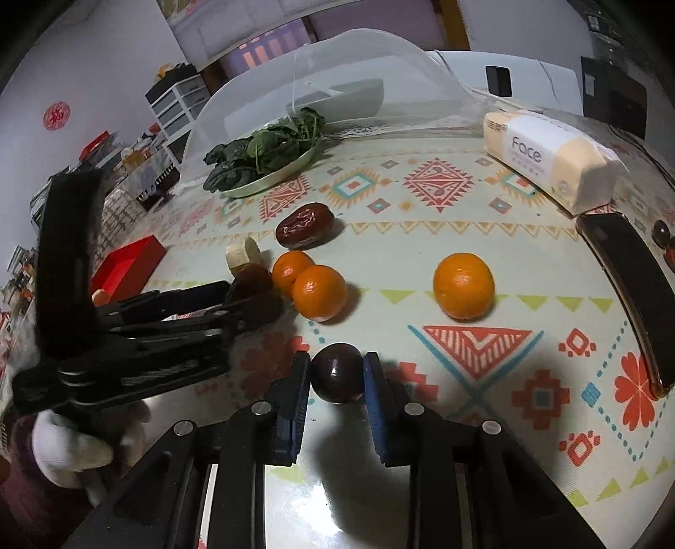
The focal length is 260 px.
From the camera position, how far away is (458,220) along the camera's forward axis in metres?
0.188

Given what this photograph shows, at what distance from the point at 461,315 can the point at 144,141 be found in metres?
2.073

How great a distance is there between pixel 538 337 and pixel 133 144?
6.887 ft

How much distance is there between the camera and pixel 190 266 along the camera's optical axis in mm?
279

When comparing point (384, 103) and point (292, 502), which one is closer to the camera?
point (292, 502)

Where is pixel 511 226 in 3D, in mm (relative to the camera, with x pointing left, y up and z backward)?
(-142, 51, -166)

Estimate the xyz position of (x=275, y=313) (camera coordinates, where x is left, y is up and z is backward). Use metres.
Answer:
(0.037, -0.014, -0.164)

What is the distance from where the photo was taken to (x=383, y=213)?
8.69 inches

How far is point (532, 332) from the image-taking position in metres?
0.116

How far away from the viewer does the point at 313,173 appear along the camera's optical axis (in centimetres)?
32.2

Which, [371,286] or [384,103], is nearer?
[371,286]

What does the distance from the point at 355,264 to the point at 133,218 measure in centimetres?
92.8

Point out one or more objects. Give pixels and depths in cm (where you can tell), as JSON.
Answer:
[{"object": "dark round fruit", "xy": [338, 374], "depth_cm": 10.9}, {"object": "dark flat slab", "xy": [629, 292]}, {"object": "red box", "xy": [127, 266]}]

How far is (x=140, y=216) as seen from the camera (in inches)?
28.64

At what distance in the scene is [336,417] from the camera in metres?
0.128

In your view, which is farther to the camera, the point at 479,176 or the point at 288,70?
the point at 288,70

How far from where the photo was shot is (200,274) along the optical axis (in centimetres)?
25.8

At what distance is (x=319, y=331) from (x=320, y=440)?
6.9 centimetres
